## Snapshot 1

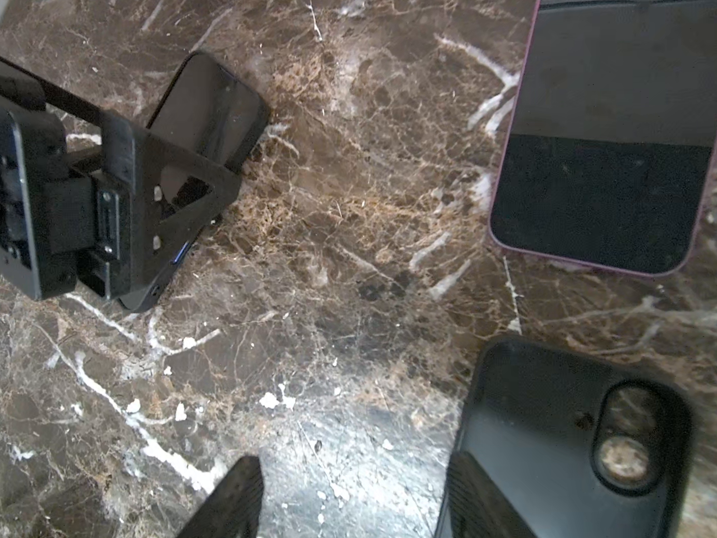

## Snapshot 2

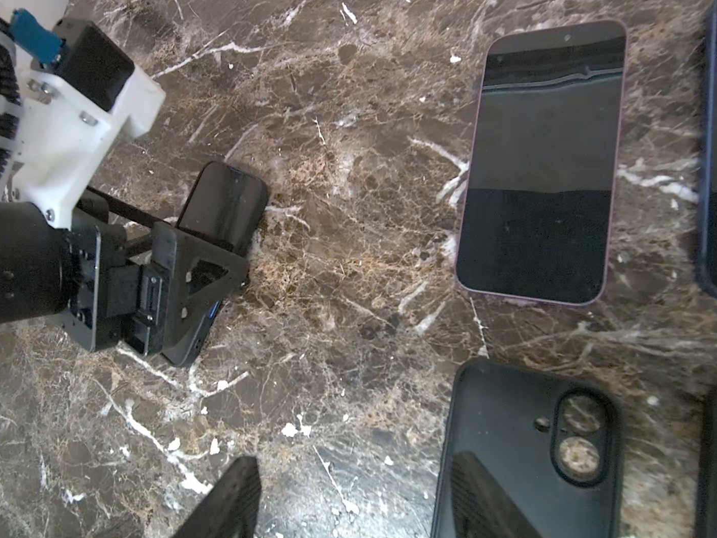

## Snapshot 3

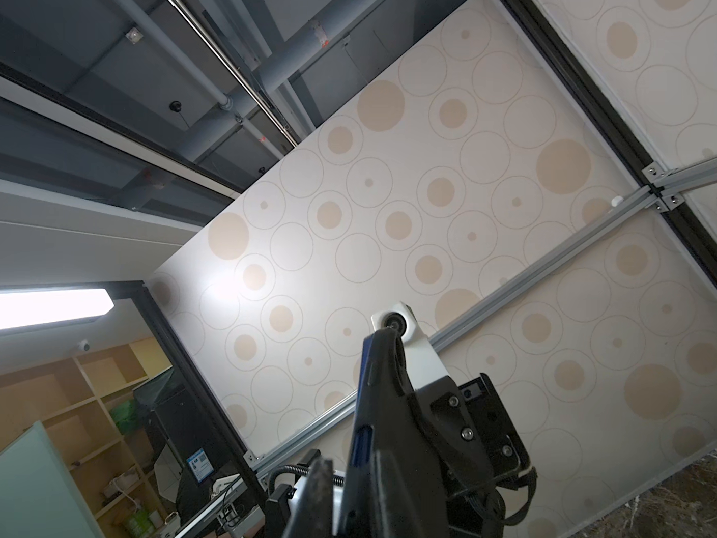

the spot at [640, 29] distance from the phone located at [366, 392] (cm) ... 72.7
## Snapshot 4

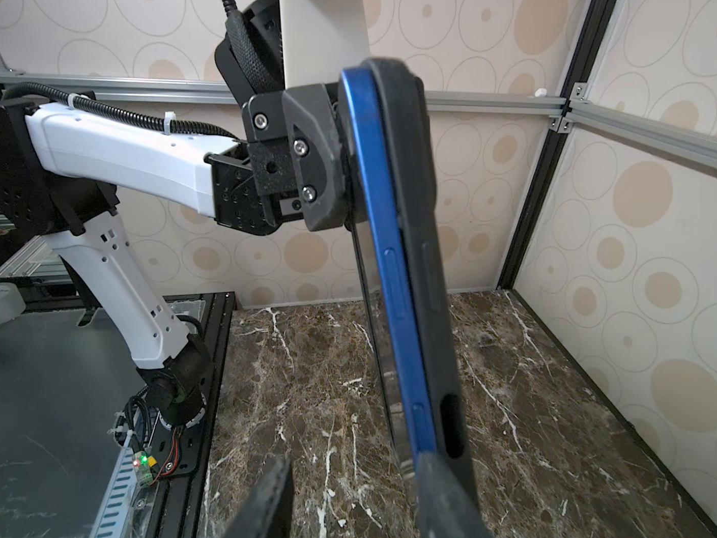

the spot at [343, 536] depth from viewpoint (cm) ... 44.3
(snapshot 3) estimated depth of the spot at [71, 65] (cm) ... 219.7
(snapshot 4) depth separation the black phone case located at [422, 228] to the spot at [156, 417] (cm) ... 43.7
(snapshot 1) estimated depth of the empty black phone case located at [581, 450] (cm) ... 13.3
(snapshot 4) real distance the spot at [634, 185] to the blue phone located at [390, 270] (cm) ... 73.3
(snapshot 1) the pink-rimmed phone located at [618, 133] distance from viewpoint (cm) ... 13.7
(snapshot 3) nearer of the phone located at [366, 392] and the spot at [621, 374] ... phone located at [366, 392]
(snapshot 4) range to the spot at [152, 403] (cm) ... 48.2
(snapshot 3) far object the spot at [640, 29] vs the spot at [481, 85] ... spot at [481, 85]
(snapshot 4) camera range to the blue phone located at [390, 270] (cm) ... 8.7
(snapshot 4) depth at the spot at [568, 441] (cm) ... 57.1
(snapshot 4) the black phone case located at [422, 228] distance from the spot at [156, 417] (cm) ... 59.4
